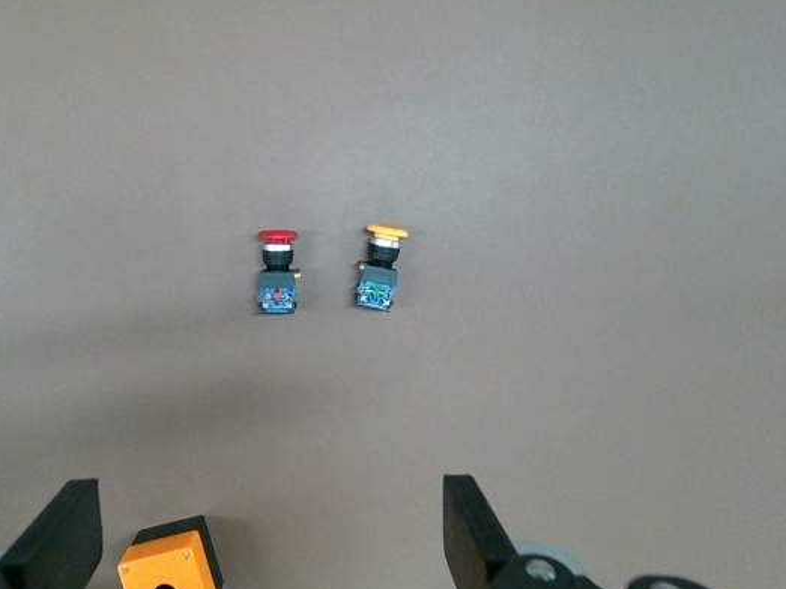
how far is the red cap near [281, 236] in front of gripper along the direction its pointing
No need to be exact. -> Approx. 15 in.
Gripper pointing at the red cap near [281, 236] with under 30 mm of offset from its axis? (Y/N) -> N
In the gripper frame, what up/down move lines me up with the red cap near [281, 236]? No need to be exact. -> 2 in up.
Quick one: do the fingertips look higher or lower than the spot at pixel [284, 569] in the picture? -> Higher.
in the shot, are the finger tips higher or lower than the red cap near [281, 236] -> Lower.
